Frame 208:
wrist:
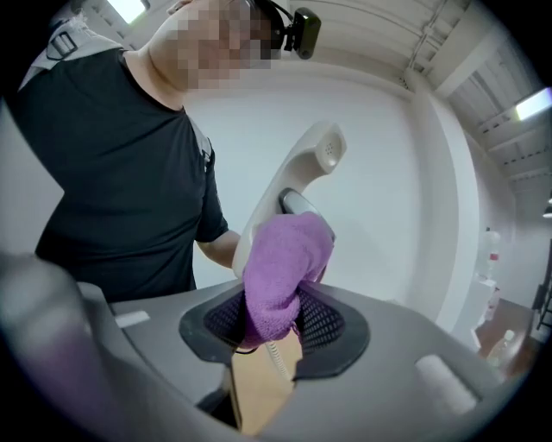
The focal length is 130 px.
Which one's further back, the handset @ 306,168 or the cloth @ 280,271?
My answer is the handset.
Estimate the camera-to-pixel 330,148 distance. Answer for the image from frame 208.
14.0 centimetres or so.
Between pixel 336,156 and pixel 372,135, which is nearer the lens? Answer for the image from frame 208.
Going with pixel 336,156.
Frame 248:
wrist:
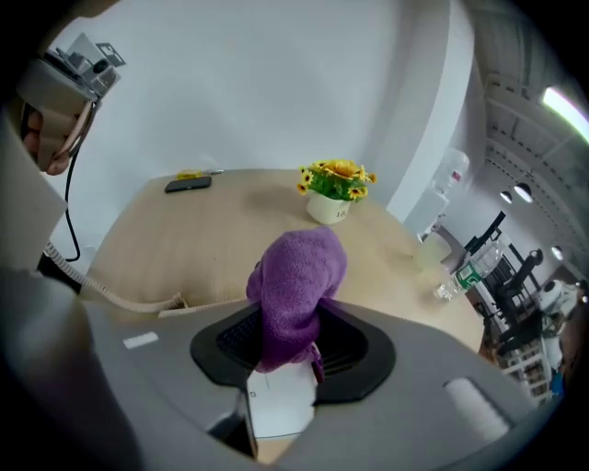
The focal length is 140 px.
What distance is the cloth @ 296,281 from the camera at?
The depth is 9.2 centimetres.
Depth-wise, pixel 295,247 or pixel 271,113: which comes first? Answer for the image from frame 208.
Pixel 295,247 is closest.
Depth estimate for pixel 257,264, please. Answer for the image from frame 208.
9.2 centimetres from the camera.
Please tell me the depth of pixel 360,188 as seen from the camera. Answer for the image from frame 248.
Depth: 32.0 centimetres.
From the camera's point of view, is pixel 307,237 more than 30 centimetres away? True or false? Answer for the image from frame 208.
False.
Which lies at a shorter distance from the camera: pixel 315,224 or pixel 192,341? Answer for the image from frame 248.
Pixel 192,341.
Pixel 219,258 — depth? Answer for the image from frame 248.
Estimated at 25.5 centimetres.
